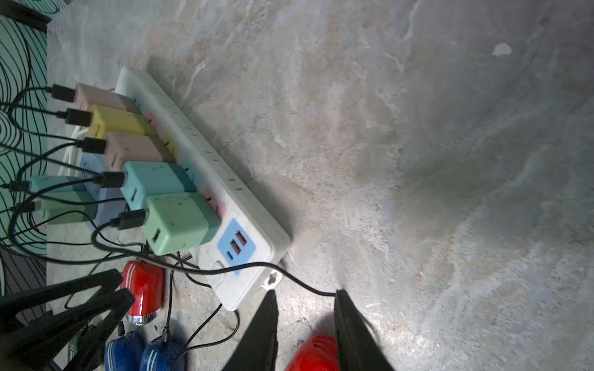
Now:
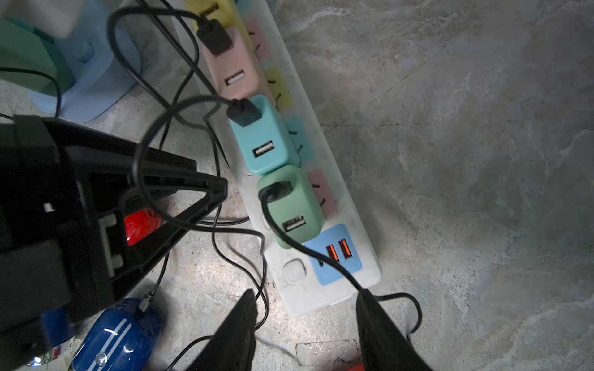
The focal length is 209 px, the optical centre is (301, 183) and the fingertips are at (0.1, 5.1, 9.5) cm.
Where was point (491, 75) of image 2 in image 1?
[312, 24]
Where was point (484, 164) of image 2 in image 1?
[340, 99]
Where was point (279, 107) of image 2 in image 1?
[175, 157]
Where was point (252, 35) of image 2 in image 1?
[151, 122]
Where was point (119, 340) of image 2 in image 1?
[152, 366]
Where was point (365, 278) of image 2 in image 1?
[261, 255]
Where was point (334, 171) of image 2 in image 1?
[214, 181]
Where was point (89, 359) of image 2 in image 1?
out of view
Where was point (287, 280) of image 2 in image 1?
[216, 281]
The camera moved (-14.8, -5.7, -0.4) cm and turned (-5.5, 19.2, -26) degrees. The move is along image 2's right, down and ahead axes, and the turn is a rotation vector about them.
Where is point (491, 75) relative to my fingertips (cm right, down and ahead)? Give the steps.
Match in image 1: (312, 24)
Lens distortion: small
With the camera's turn undone = (312, 24) rotated by (5.5, -19.2, 26) degrees = (320, 1)
Parallax in x = 320 - 491 = -171 px
Pixels from centre = 320 - 301 = 19 px
Depth = (focal length × move right - pixels from centre × move ahead) / parallax = (209 × (-14.8) - 19 × (-0.4)) / (-171) = (-3093.2 - (-7.6)) / (-171) = -3085.6 / (-171) = 18.0 cm
Right of the camera ≈ 16.4 cm
Down from the camera ≈ -8.7 cm
From the fingertips = (right, down, depth) - fingertips = (16.4, -8.7, 18.0) - (0.1, 5.1, 9.5) = (16.3, -13.8, 8.5) cm
Would the fingertips close on that exact spot? no
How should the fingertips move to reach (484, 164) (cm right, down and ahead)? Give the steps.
Match in image 1: (340, 99)
Lens distortion: small
With the camera's turn undone = (340, 99) rotated by (5.5, -19.2, 26) degrees = (310, 89)
Parallax in x = 310 - 484 = -174 px
Pixels from centre = 310 - 301 = 9 px
Depth = (focal length × move right - pixels from centre × move ahead) / parallax = (209 × (-14.8) - 9 × (-0.4)) / (-174) = (-3093.2 - (-3.6)) / (-174) = -3089.6 / (-174) = 17.8 cm
Right of the camera = (x - centre x) × depth / focal length = (484 - 301) × 17.8 / 209 = 15.6 cm
Down from the camera = (y - centre y) × depth / focal length = (164 - 183) × 17.8 / 209 = -1.6 cm
From the fingertips = (right, down, depth) - fingertips = (15.6, -1.6, 17.8) - (0.1, 5.1, 9.5) = (15.5, -6.7, 8.3) cm
Would the fingertips close on that exact spot? no
